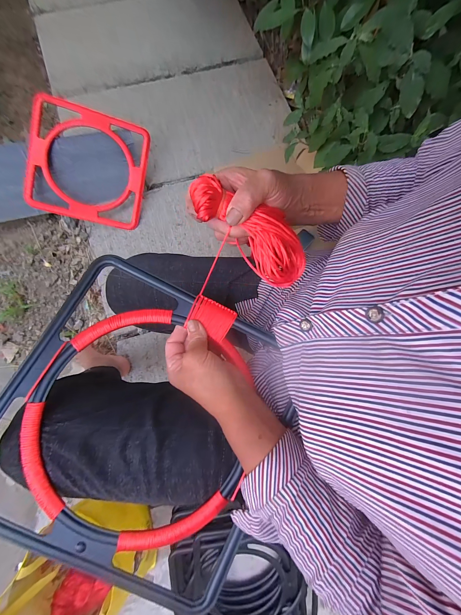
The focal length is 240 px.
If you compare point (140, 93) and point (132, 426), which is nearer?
point (132, 426)

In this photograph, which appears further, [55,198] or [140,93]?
[140,93]

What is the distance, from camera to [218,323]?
0.31 metres

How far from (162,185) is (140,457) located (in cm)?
86.7

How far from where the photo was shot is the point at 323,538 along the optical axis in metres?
0.21

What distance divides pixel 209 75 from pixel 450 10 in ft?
2.71

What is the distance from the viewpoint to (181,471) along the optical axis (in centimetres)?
27.4

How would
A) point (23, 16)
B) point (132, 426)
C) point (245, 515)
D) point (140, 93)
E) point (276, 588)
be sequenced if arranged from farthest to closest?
point (23, 16), point (140, 93), point (276, 588), point (132, 426), point (245, 515)

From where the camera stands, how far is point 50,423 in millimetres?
274

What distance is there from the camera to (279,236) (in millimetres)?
256

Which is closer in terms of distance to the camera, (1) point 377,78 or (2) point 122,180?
(1) point 377,78

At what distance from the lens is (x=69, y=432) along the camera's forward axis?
272mm

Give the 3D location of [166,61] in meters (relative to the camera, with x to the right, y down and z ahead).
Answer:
(-0.255, -0.985, 0.946)

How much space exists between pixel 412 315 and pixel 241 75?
3.845ft

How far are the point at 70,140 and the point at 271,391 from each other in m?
0.94

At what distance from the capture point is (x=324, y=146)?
647 millimetres

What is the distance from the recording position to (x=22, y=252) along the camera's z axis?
31.11 inches

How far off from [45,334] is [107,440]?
0.15m

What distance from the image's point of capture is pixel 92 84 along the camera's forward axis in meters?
0.90

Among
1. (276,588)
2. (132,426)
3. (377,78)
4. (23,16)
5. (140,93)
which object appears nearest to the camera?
(132,426)

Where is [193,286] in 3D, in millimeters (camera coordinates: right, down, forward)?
(-60, -34, 383)

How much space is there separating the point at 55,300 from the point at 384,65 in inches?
41.79

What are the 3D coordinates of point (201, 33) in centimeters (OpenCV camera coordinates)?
(-13.2, -124.0, 106.8)
